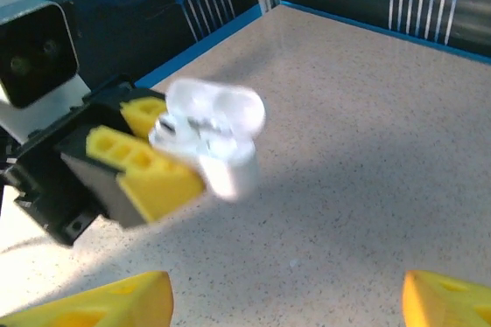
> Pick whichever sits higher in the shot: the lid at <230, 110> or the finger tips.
the lid at <230, 110>
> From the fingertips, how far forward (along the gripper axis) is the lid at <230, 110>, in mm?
around 92mm
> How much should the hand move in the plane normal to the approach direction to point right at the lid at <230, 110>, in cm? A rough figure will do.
3cm left, then 2cm up
